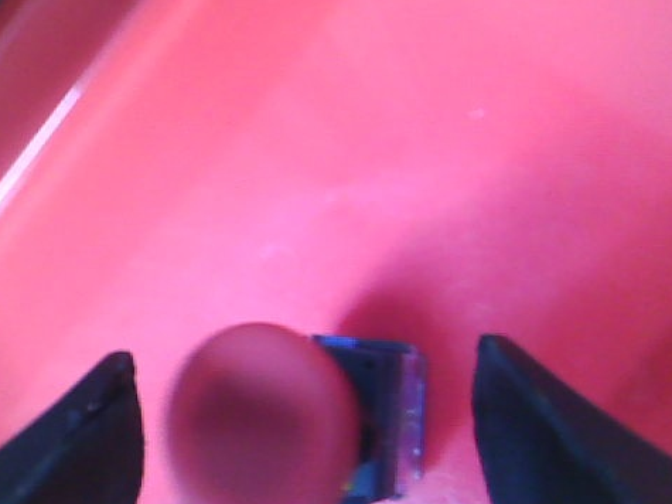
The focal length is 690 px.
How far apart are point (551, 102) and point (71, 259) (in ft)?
0.507

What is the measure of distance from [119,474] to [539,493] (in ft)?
0.191

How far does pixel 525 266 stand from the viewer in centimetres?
17.9

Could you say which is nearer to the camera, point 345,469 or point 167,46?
point 345,469

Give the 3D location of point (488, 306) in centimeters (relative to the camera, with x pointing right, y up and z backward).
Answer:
(3.9, -1.4, -18.0)

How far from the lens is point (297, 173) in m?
0.204

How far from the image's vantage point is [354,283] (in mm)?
193

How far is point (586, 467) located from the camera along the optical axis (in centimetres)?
7.9

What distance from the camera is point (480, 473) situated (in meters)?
0.175

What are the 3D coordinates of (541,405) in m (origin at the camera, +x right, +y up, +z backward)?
(0.026, -0.020, -0.092)

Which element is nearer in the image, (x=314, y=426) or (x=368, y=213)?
(x=314, y=426)

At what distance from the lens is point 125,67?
22.9cm

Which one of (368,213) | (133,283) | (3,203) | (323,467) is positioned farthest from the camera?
(3,203)

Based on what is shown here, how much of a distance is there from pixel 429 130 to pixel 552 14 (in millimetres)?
45

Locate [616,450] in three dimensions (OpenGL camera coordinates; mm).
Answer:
(32, -22, -82)

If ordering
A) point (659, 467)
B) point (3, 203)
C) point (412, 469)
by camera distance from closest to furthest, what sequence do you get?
point (659, 467)
point (412, 469)
point (3, 203)

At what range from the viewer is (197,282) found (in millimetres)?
208

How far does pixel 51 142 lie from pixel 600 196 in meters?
0.175

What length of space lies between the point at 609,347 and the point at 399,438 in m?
0.056

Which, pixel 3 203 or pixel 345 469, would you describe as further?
pixel 3 203

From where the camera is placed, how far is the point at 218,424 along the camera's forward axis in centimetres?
11.7

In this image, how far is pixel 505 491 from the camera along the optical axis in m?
0.105

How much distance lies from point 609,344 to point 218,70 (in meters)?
0.139
